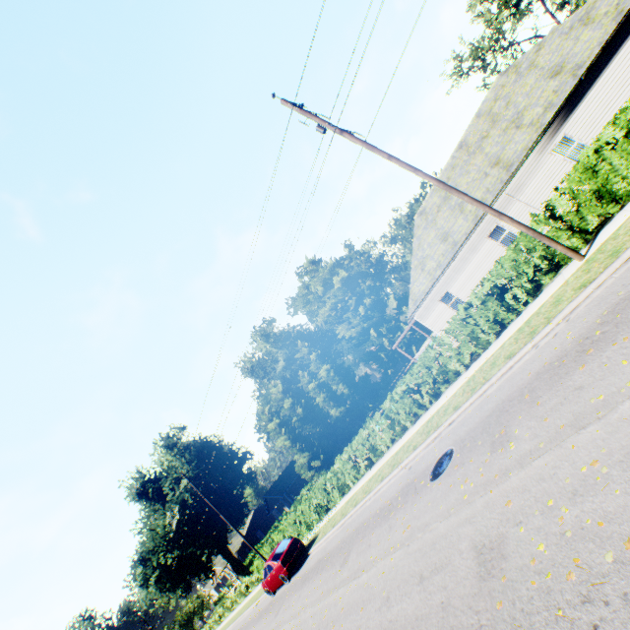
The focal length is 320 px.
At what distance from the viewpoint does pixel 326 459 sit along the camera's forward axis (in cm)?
3919

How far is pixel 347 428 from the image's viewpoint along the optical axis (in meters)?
45.2

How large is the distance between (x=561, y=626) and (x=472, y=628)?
1.46 m

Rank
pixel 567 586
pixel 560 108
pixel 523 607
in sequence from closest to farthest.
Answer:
pixel 567 586
pixel 523 607
pixel 560 108

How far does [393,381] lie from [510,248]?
46.4 meters

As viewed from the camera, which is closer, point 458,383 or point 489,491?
point 489,491

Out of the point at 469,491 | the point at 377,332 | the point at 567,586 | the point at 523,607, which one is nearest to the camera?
the point at 567,586

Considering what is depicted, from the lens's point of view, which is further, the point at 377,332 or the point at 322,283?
the point at 322,283

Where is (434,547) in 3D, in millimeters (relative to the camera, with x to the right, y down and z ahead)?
(2418, 4706, 6367)

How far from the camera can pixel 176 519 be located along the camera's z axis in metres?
39.8

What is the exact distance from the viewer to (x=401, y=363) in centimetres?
6744

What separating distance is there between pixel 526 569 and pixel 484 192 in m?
19.8

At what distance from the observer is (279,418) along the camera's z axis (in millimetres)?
40281

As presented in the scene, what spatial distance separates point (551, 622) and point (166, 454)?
4956cm

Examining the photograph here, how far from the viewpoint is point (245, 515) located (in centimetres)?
4747

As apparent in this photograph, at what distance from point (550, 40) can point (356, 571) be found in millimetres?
26331

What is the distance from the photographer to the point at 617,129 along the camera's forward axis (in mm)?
8672

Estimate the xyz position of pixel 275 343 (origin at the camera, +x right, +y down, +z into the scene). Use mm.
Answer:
(-7617, 5360, 60188)

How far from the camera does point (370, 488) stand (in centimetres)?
1466

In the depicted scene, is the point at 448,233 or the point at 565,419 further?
the point at 448,233

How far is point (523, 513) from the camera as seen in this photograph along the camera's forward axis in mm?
4742

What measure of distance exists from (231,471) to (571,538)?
201 feet

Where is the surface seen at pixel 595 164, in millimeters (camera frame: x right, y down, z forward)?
(8196, -4393, 9219)
